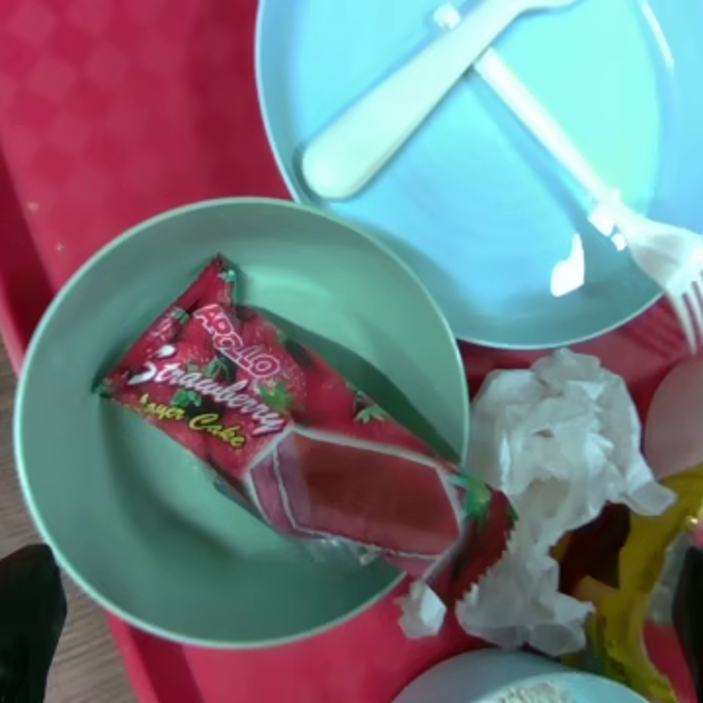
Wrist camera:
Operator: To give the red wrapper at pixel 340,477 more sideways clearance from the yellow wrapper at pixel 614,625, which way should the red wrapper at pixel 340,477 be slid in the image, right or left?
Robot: left
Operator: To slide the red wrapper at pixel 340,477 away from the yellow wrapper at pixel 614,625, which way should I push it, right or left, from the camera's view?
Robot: left
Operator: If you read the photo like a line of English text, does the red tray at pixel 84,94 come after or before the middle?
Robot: before
